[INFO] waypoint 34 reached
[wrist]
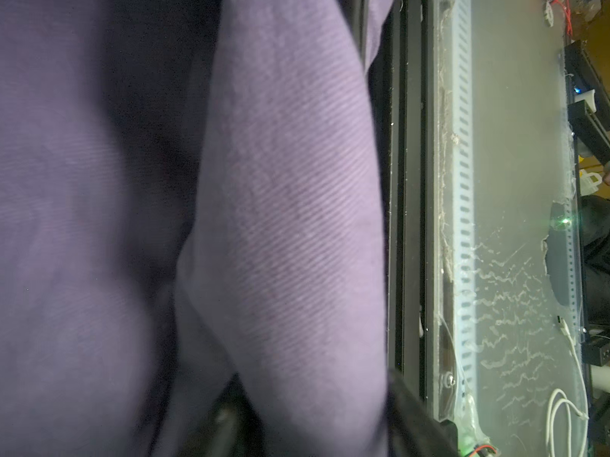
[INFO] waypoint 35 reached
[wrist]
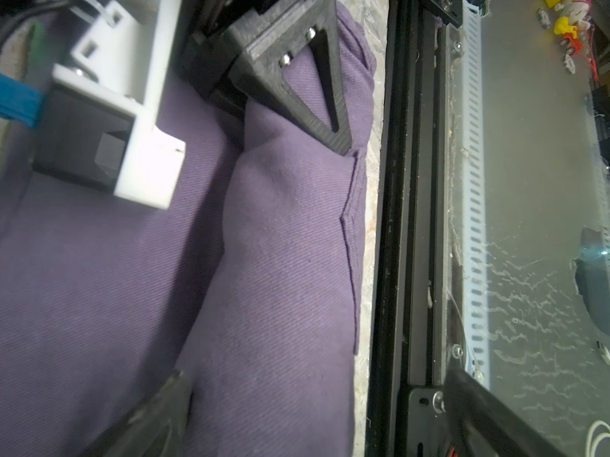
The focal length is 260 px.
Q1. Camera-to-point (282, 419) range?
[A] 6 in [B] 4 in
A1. [B] 4 in

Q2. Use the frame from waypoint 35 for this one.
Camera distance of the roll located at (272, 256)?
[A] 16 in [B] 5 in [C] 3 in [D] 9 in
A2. [B] 5 in

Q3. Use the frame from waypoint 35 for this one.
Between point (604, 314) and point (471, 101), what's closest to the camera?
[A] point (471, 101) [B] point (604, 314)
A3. [A] point (471, 101)

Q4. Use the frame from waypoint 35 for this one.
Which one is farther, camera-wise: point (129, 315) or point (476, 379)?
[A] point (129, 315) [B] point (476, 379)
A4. [B] point (476, 379)

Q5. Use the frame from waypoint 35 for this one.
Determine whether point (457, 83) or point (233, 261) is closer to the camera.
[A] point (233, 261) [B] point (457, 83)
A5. [A] point (233, 261)

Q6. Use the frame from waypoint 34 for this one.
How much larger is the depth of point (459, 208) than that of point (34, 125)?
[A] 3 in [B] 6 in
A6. [B] 6 in

